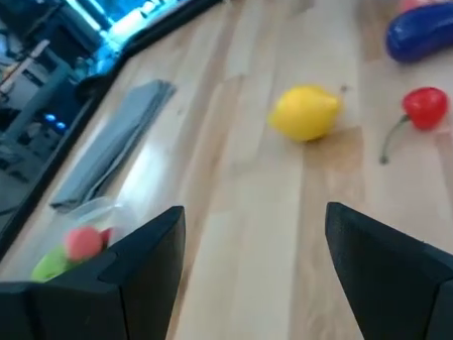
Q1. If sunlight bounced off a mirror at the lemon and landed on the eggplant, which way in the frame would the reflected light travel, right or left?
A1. right

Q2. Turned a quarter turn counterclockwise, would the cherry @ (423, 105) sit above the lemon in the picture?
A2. yes

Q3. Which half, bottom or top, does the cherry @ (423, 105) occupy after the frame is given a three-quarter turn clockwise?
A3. top

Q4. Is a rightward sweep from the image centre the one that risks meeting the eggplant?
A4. yes

